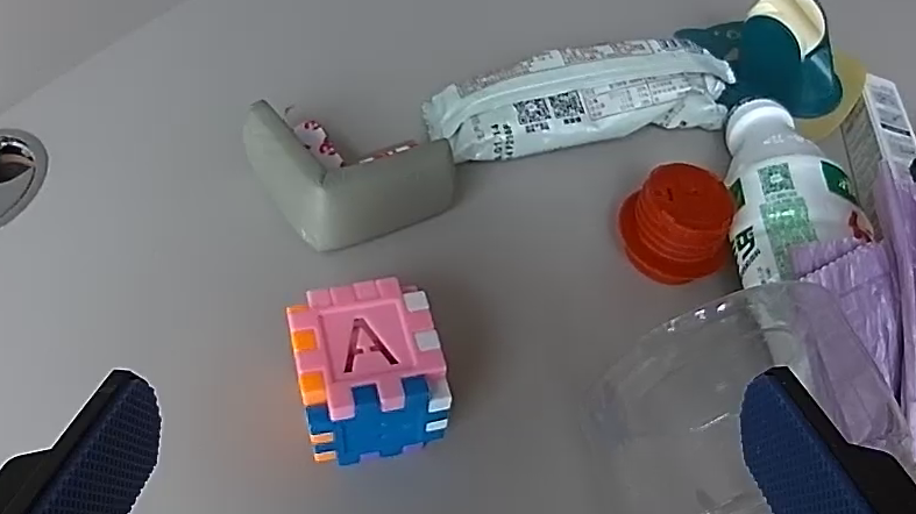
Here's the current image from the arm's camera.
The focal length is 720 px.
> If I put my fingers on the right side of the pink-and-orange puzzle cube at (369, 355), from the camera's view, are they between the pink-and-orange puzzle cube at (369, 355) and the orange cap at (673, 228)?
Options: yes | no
yes
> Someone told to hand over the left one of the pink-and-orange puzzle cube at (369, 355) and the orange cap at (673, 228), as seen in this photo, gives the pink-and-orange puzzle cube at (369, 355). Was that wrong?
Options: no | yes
no
